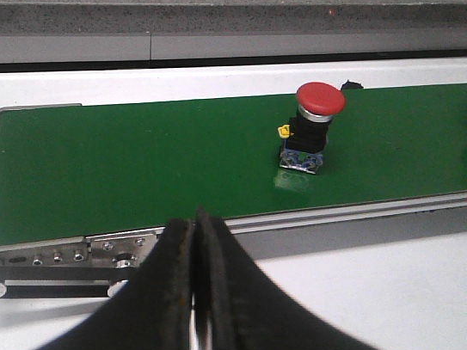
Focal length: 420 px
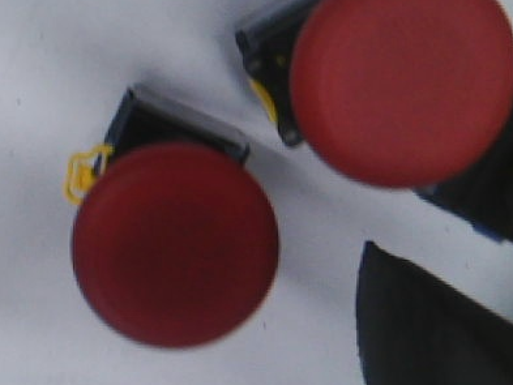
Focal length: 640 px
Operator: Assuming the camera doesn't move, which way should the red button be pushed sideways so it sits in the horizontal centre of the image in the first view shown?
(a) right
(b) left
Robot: b
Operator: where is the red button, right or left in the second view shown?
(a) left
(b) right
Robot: a
